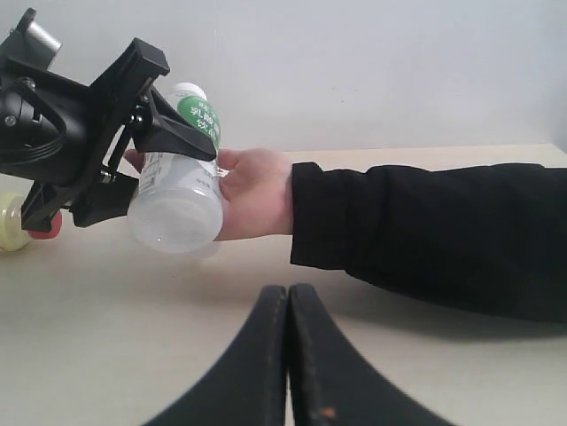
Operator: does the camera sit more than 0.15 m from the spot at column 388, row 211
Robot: Yes.
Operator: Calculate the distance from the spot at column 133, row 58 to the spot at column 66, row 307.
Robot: 0.256 m.
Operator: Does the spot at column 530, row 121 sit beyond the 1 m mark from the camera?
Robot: No.
